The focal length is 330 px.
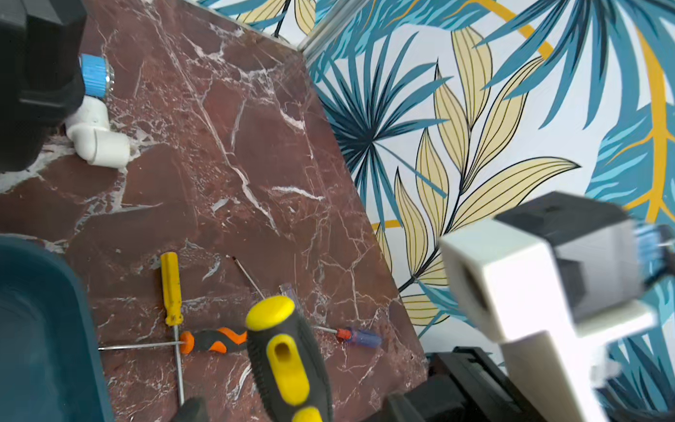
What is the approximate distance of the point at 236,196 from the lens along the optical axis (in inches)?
17.19

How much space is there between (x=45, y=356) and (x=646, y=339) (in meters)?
0.747

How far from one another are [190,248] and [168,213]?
4.4 cm

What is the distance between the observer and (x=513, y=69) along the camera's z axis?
1.979 feet

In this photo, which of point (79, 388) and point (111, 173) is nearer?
point (79, 388)

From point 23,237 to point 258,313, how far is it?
26.5cm

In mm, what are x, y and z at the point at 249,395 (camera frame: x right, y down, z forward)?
(-97, 188, 337)

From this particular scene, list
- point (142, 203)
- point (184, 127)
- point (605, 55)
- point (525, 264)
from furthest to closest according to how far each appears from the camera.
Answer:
point (605, 55) > point (184, 127) > point (142, 203) > point (525, 264)

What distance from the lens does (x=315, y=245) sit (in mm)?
528

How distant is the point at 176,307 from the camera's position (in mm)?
299

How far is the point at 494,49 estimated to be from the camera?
0.617m

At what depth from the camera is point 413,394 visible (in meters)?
0.149

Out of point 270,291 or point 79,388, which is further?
point 270,291

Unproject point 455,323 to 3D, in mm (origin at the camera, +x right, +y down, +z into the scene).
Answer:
(232, 214, 687)

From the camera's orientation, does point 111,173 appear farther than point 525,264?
Yes

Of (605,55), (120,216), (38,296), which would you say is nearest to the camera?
(38,296)

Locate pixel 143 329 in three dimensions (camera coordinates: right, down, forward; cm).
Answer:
(-18.2, 10.4, 28.0)

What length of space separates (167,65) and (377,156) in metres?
0.460

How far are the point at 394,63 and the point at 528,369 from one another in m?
0.683

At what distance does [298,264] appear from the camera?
48.1 cm

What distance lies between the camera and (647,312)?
106 millimetres

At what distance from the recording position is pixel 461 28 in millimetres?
643

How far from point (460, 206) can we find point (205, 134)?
48.2cm
